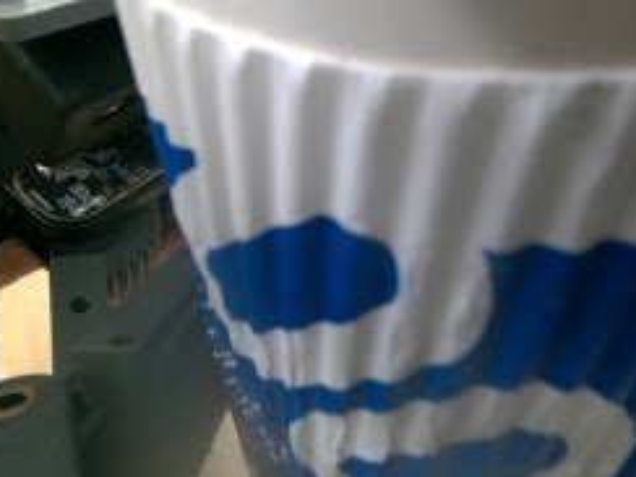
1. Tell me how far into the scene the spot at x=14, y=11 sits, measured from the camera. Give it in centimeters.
7.4
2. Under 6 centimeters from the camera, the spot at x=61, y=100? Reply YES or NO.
NO
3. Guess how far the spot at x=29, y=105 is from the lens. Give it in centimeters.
9.5
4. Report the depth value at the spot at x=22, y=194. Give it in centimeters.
11.6
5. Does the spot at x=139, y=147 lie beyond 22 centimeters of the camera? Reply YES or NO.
NO
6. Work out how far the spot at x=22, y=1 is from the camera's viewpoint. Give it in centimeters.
7.5
